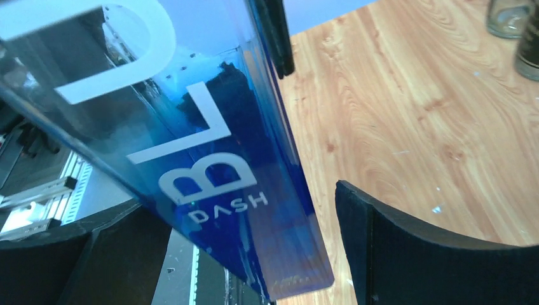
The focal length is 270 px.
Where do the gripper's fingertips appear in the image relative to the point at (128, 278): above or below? In the image, the gripper's fingertips are above the point at (128, 278).
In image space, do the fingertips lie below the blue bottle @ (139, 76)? Yes.
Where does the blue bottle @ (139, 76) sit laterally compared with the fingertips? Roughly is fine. Just about 2 centimeters to the left.
